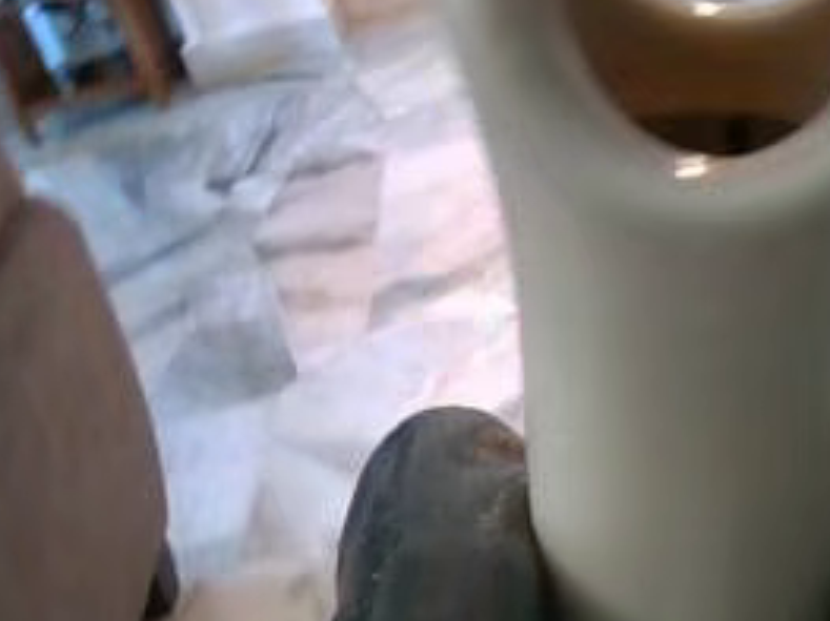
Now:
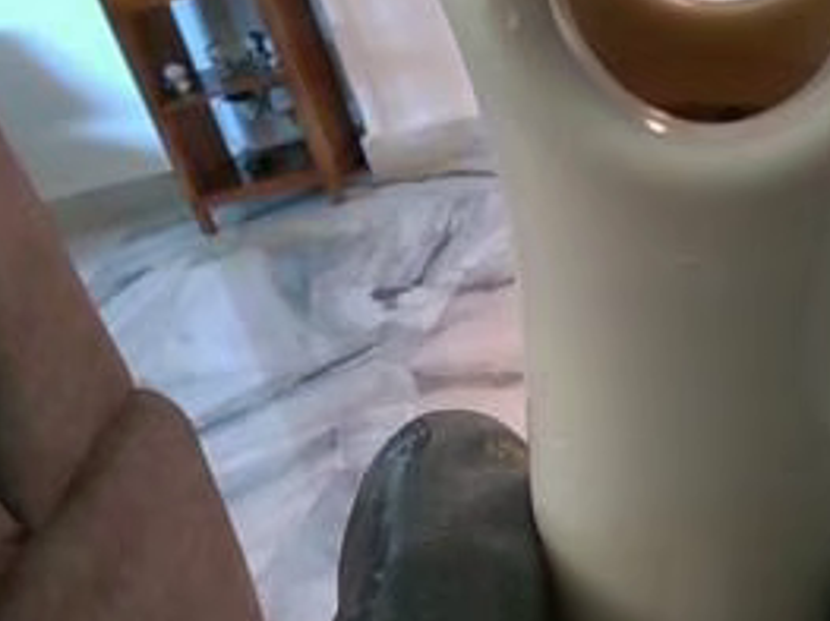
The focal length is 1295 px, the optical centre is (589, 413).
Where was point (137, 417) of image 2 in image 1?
[32, 218]
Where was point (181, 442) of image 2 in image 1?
[72, 243]
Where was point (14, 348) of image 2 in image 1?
out of view
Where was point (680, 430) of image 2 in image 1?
moved
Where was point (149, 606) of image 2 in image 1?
[63, 363]
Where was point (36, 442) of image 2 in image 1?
out of view
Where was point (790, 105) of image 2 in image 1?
on the gripper
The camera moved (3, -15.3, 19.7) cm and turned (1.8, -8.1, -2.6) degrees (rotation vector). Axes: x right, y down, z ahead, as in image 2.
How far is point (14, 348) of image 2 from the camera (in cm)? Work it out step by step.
Match in image 1: out of view, so can't triangulate
Estimated depth ≈ 82.0 cm
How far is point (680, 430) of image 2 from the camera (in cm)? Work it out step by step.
Match in image 1: it moved, so can't triangulate
Estimated depth ≈ 7.0 cm
